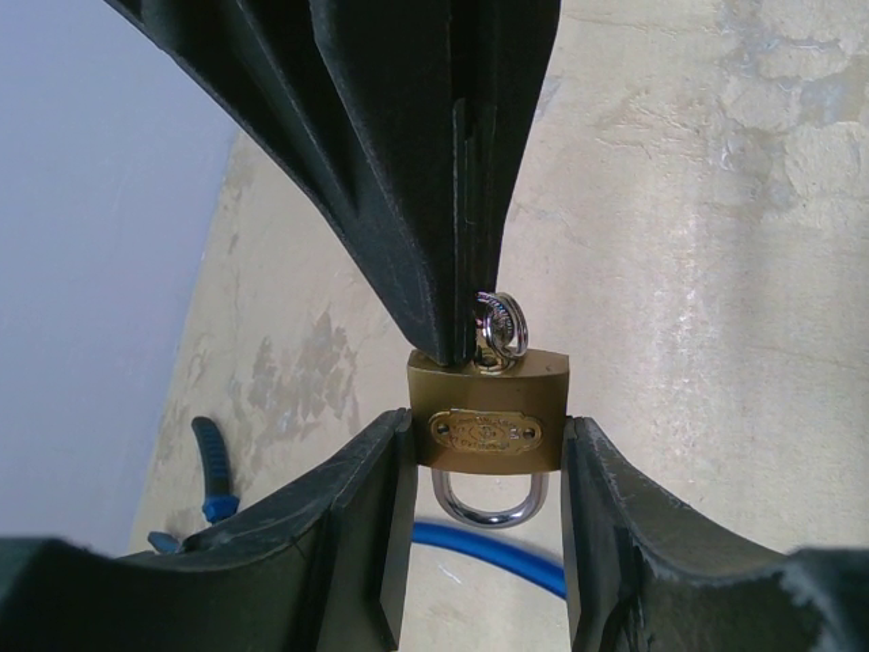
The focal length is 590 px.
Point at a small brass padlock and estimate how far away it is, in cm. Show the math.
Location: (486, 404)
Edges: (413, 410), (565, 410)
Size in the image = 565 - 413 = 152 px
True size ~ 3.5 cm
Distance from the camera = focal length * true size / size in the image = 590 * 3.5 / 152 = 13.6 cm
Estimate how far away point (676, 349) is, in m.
0.265
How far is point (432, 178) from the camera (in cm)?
9.9
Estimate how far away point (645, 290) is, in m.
0.282
